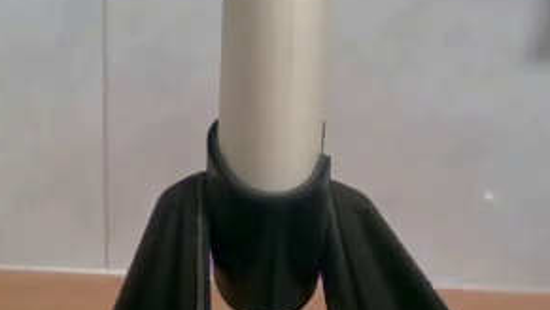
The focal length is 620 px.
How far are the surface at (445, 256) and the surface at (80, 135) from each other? roughly 46.8cm
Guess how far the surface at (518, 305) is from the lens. I'd say 77.8cm.
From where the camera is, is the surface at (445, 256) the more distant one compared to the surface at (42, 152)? yes
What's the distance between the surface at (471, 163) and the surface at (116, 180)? It comes to 40.2cm.
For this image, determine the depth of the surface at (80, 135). 63.7cm from the camera.
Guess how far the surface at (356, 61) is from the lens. The camera is 64.4cm from the surface at (356, 61).
